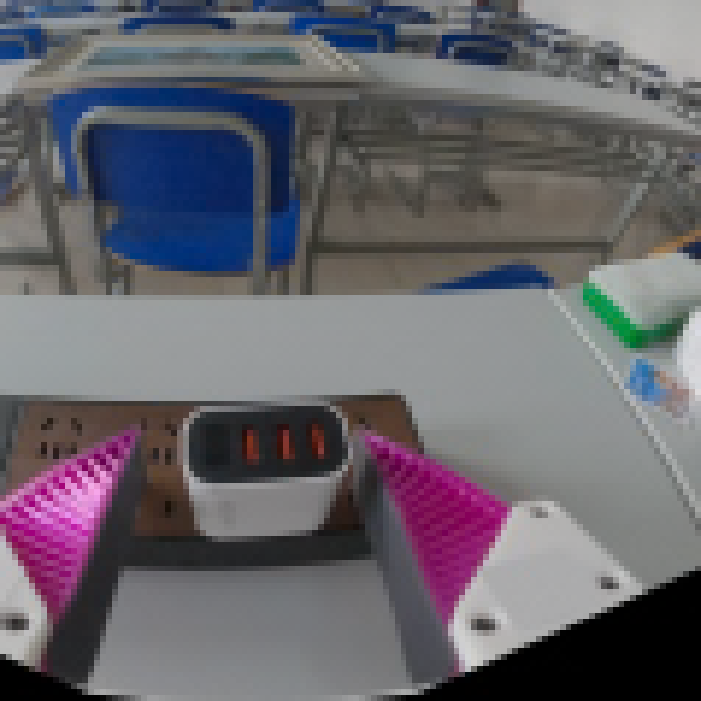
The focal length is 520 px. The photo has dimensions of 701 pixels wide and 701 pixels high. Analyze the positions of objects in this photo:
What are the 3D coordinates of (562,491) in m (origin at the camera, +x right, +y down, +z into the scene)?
(0.116, 0.080, 0.255)

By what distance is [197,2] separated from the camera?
199.8 cm

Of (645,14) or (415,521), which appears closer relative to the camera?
(415,521)

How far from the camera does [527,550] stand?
0.098 m

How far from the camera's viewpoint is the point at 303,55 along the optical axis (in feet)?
3.063

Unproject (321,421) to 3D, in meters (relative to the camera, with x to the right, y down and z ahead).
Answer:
(-0.008, 0.022, 0.156)

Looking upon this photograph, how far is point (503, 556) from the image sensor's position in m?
0.097

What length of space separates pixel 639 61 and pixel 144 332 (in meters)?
4.554

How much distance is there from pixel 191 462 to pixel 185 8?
2.512 m

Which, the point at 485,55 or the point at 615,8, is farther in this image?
the point at 615,8

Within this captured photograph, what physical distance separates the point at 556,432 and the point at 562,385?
0.144ft

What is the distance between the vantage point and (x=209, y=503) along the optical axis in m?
0.150

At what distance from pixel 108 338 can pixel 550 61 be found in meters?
4.834

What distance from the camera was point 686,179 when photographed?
272.8 centimetres

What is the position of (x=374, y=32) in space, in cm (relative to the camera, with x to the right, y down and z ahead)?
(11.9, -105.6, 151.0)

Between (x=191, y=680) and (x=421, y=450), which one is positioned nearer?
(x=191, y=680)

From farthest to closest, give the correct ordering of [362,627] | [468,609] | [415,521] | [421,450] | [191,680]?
[421,450] > [362,627] > [191,680] > [415,521] > [468,609]

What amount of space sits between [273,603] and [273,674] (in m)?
0.033

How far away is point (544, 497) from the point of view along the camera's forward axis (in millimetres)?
251

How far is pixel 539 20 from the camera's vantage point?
4.577 meters

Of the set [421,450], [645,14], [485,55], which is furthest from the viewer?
[645,14]

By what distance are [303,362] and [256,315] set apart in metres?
0.052

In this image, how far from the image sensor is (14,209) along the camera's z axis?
5.666 ft
